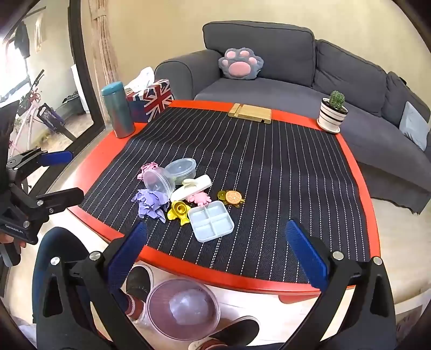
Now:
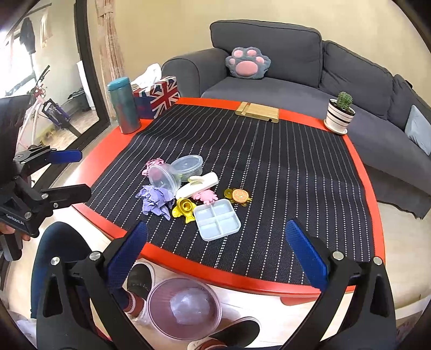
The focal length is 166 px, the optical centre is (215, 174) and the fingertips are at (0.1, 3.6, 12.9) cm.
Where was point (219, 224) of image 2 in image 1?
[213, 225]
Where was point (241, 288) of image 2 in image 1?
[238, 288]
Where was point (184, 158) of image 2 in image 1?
[178, 161]
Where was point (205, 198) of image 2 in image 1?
[199, 200]
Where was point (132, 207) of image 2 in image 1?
[128, 211]
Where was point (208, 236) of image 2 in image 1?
[202, 237]
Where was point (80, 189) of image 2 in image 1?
[73, 193]
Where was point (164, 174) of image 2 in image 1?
[159, 178]
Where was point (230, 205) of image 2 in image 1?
[223, 206]
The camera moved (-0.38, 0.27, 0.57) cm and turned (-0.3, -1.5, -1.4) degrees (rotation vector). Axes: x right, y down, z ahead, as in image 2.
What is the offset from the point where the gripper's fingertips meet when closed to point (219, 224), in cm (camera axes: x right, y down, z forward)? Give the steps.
Match in image 1: (213, 225)
Lens distortion: small
With the camera's turn undone = (213, 225) rotated by (0.3, 1.5, 1.4) degrees = (216, 224)
Parallax in x = 216 − 219 = -3 px, too small to triangulate
Depth by eye ≈ 22.2 cm
Right of the camera ≈ 0.6 cm
Down from the camera ≈ 6.9 cm
Offset = (right, down, depth) − fingertips = (0.6, 6.9, 22.2) − (0.1, 3.6, 12.9) = (0.5, 3.3, 9.3) cm
Would closing now pinch that exact spot? no
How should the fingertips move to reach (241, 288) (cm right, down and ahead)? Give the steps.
Match in image 1: (238, 288)
Lens distortion: too large to triangulate
Depth by eye ≈ 17.2 cm
Right of the camera ≈ 3.3 cm
Down from the camera ≈ 14.4 cm
Offset = (right, down, depth) − fingertips = (3.3, 14.4, 17.2) − (0.1, 3.6, 12.9) = (3.2, 10.8, 4.3) cm
Would closing now pinch that exact spot? no
